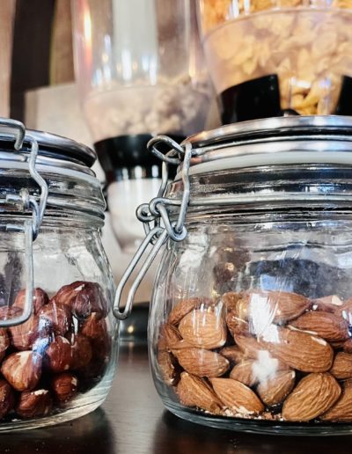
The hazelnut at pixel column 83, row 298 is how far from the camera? ~334 millimeters
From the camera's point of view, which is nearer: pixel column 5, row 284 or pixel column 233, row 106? pixel column 5, row 284
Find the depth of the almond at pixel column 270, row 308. ~306 millimeters
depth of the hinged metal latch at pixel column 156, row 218 ~343 millimeters
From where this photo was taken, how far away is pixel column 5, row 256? ~333 millimeters
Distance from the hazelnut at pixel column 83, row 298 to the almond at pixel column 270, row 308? ~66 millimeters
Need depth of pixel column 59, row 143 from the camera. ~327 millimeters
